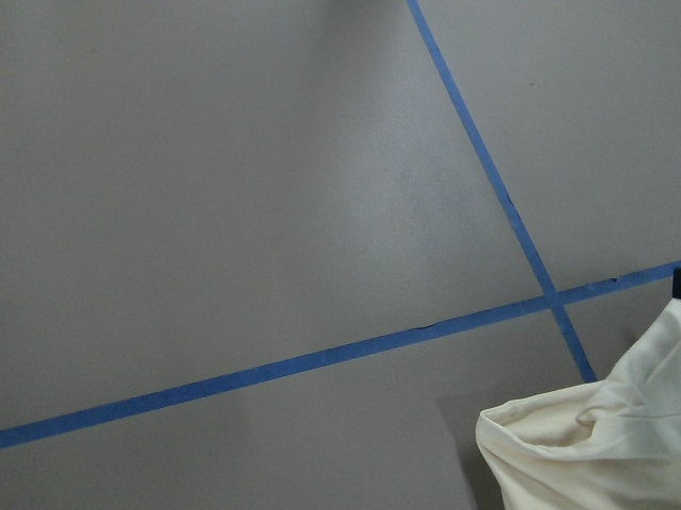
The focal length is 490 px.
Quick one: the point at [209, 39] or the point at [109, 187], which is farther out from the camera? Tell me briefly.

The point at [209, 39], by depth.

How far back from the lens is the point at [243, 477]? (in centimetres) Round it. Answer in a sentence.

It's roughly 28 cm from the lens.

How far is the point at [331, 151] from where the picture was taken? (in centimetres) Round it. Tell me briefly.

About 38 cm from the camera.

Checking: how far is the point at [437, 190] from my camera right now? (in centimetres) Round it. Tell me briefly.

Estimated at 37 cm.

